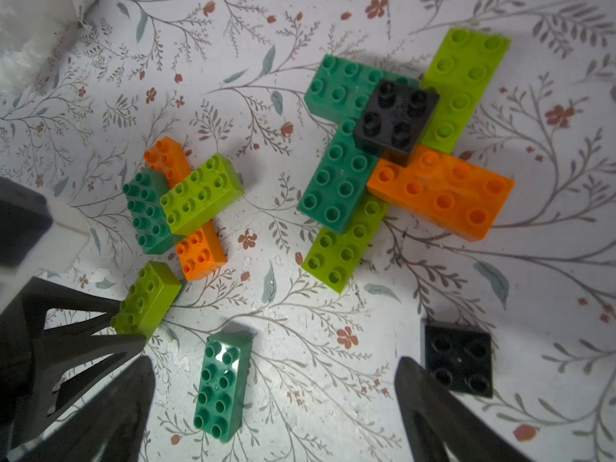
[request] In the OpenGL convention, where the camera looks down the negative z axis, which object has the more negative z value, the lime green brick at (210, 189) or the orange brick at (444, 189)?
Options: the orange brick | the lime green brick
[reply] the lime green brick
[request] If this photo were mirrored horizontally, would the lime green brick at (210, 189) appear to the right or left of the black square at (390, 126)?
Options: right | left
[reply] right
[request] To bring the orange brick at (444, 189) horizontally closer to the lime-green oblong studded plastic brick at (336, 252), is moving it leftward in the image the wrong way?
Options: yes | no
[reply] no
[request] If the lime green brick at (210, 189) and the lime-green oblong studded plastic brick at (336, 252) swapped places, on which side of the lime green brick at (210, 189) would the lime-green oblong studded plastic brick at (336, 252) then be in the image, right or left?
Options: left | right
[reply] left
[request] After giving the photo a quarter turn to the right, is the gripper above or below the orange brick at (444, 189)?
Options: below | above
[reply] above
